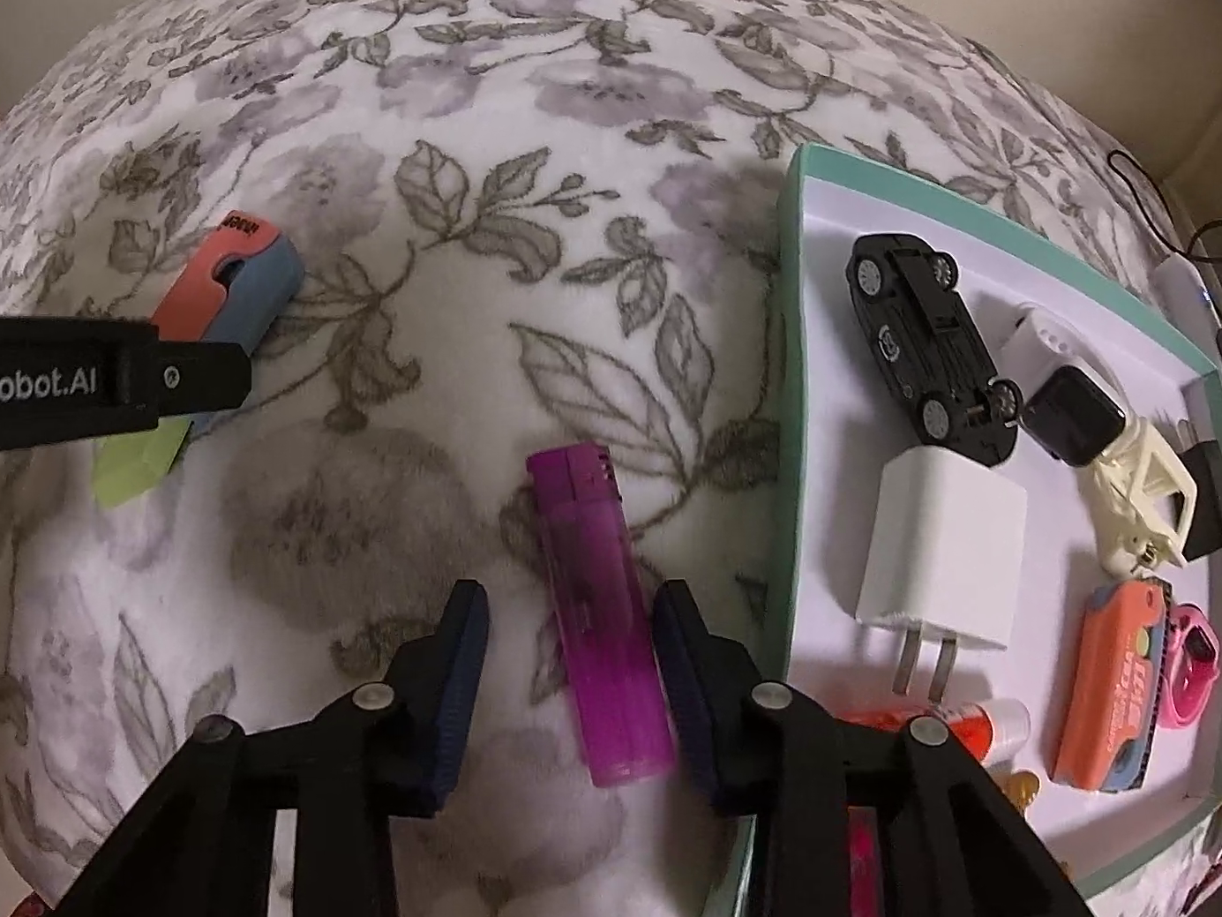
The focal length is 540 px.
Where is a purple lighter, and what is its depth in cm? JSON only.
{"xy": [599, 619], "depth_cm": 11.5}
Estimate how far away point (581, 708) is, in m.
0.111
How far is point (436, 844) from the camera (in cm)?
10.3
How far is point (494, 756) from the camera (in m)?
0.111
